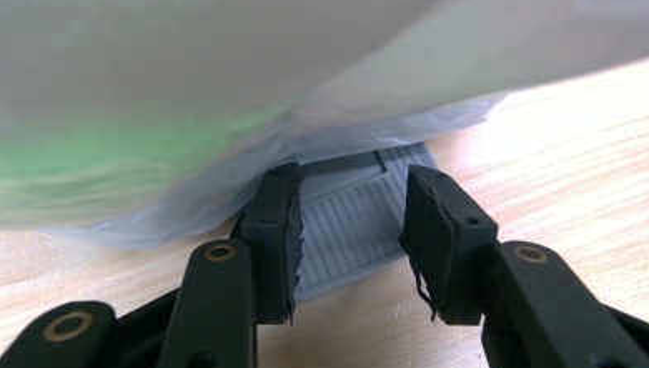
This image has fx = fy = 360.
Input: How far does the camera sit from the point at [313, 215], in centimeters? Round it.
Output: 11 centimeters
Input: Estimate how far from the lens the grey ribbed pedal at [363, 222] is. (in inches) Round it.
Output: 4 inches
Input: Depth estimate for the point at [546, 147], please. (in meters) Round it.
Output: 0.14 meters
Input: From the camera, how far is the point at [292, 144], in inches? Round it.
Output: 4 inches
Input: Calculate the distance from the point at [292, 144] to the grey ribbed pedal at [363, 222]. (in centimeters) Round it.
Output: 3 centimeters
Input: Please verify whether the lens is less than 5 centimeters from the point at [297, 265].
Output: no
